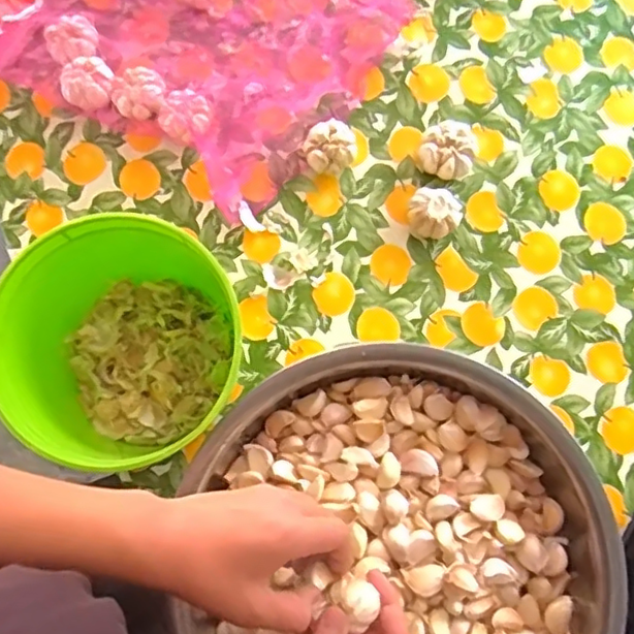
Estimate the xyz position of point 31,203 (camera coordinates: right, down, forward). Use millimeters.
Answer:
(-321, -127, 721)

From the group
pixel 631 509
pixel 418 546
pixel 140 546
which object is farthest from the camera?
pixel 631 509

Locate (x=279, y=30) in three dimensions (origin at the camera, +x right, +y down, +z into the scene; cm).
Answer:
(-4.5, -34.4, 76.8)

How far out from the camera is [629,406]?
2.234ft

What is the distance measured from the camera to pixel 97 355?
2.109ft

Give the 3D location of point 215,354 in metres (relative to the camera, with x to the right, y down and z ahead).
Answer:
(-0.107, 0.040, 0.672)

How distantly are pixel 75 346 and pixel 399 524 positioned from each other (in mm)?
363

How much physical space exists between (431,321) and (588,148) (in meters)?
0.280

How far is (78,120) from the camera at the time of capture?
0.748 metres

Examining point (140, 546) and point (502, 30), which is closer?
point (140, 546)

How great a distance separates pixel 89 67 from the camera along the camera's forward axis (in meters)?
0.725

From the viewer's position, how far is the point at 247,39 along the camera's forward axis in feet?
2.475

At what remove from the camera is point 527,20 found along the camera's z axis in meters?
0.780

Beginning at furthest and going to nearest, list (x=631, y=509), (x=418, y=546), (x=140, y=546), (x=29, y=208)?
1. (x=29, y=208)
2. (x=631, y=509)
3. (x=418, y=546)
4. (x=140, y=546)

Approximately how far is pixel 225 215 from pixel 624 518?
52.6 cm

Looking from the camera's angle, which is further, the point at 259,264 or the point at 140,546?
the point at 259,264

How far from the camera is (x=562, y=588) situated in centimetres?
57.1

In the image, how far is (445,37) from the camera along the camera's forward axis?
0.773 meters

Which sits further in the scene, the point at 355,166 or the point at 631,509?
the point at 355,166

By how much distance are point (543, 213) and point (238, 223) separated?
34.7 centimetres

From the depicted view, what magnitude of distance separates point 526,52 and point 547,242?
0.786ft

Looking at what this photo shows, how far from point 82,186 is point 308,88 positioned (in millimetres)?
283

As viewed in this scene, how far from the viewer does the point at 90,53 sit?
74.0 cm
